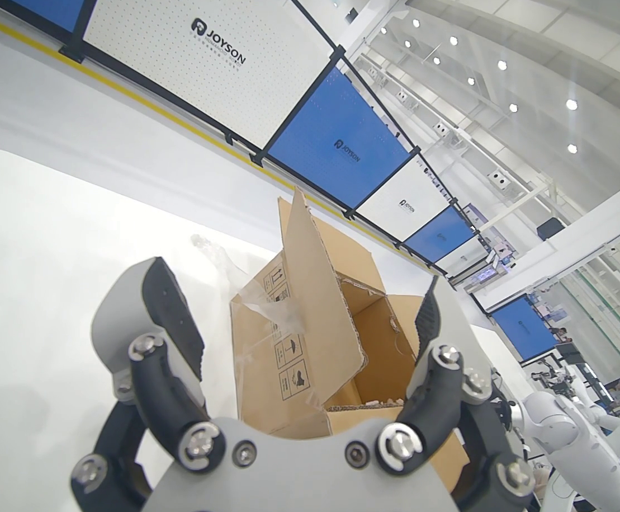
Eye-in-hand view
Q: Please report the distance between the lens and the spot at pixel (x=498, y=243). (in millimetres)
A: 5552 millimetres
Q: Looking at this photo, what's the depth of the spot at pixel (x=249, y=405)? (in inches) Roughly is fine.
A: 14 inches
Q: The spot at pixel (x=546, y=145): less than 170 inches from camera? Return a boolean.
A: False
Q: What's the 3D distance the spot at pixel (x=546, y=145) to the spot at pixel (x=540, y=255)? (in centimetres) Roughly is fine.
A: 254 centimetres
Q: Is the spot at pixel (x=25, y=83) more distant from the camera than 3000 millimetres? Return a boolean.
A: False
